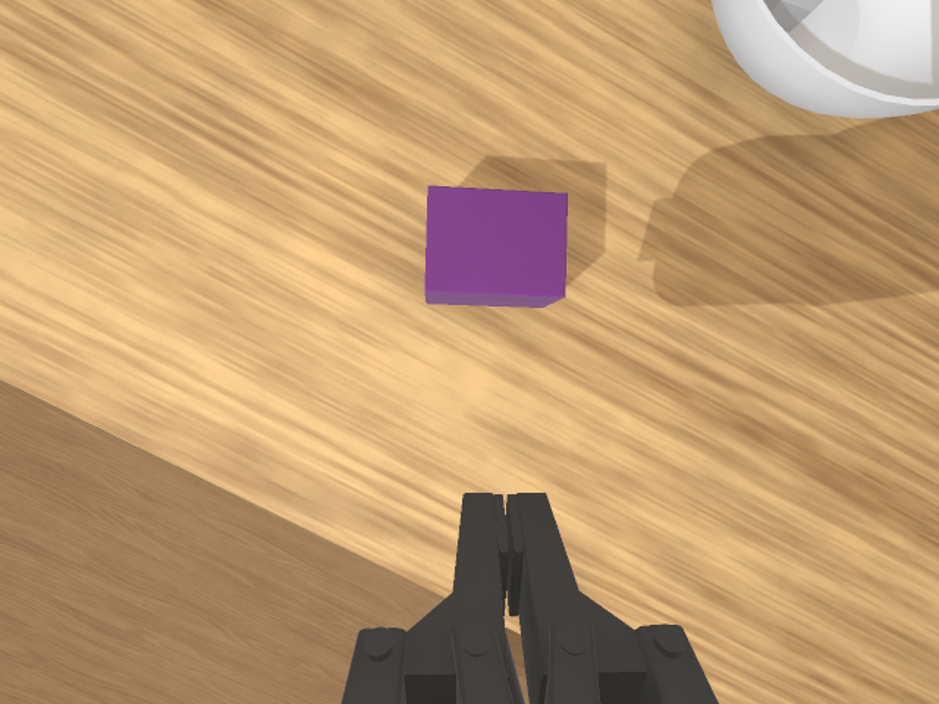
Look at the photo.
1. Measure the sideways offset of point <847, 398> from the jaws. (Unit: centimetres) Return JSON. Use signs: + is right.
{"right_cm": 22.0}
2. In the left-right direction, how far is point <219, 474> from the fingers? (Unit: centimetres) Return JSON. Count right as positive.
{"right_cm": -14.0}
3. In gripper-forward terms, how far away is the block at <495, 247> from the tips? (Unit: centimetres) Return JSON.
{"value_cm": 13.5}
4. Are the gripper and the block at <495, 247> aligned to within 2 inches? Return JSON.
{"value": true}
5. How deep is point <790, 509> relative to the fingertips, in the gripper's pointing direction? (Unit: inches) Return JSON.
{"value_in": 4.8}
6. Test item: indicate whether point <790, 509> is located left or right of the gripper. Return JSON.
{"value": "right"}
